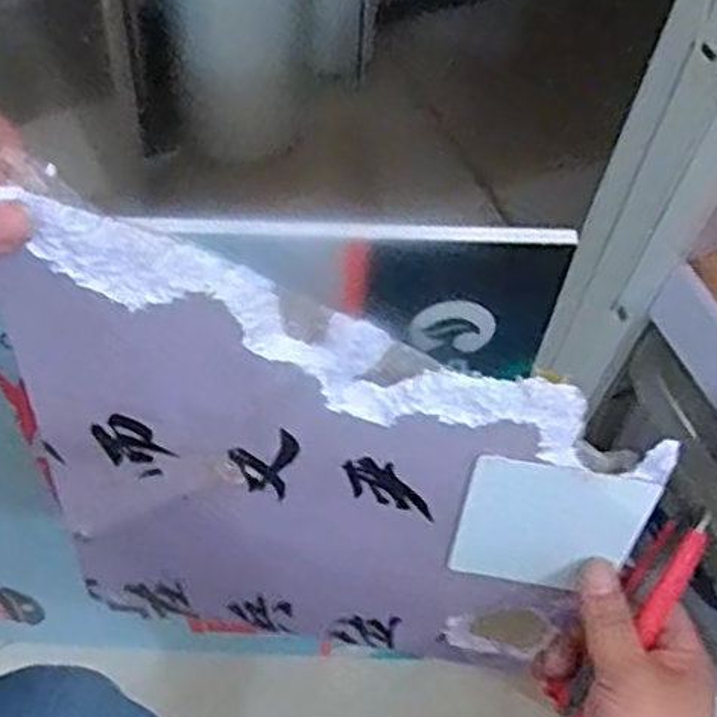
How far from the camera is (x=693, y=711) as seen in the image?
43.0cm

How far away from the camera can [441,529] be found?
0.47 meters

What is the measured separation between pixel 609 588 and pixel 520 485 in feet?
0.26

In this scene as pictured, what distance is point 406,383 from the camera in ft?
1.36

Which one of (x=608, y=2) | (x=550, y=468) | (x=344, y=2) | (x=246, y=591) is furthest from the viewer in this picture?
(x=608, y=2)

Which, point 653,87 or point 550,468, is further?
point 653,87

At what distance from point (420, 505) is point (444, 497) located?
15 millimetres

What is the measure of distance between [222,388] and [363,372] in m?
0.07

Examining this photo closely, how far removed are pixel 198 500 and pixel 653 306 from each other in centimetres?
38.5

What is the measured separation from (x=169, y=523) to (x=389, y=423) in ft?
0.55

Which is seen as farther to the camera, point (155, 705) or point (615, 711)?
point (155, 705)

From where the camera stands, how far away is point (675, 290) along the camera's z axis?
0.66 metres

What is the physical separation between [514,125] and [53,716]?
3.931ft

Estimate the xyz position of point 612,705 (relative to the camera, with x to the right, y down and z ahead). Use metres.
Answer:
(0.126, 0.173, 0.426)

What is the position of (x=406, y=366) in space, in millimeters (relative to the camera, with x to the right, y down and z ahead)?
(22, 5, 414)

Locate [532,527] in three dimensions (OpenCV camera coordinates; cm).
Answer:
(9.2, 9.0, 46.3)

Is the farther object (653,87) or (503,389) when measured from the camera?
(653,87)

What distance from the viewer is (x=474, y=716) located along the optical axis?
2.750 ft

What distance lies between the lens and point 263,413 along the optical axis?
431mm

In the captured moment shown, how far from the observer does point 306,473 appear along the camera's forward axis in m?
0.46

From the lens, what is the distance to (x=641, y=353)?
76.3 centimetres

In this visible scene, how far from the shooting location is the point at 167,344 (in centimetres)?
40.7

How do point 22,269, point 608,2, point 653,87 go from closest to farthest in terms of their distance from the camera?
point 22,269 → point 653,87 → point 608,2
